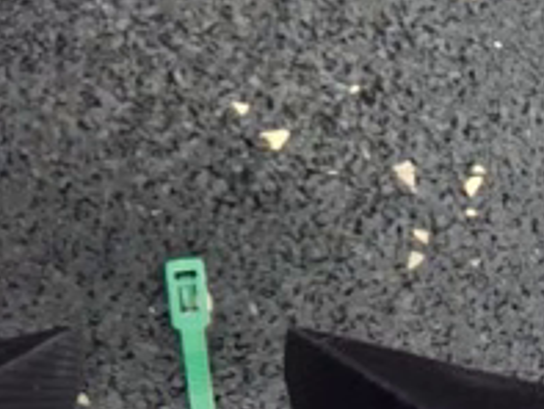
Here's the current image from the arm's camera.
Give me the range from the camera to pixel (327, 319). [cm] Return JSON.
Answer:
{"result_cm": 14.2}
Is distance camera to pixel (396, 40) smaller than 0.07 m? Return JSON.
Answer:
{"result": false}
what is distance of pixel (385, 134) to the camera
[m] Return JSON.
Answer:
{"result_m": 0.145}
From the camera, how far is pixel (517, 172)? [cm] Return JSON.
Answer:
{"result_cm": 15.1}
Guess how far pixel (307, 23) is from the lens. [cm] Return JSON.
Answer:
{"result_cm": 14.2}
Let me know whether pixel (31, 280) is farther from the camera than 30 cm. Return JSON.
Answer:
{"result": false}
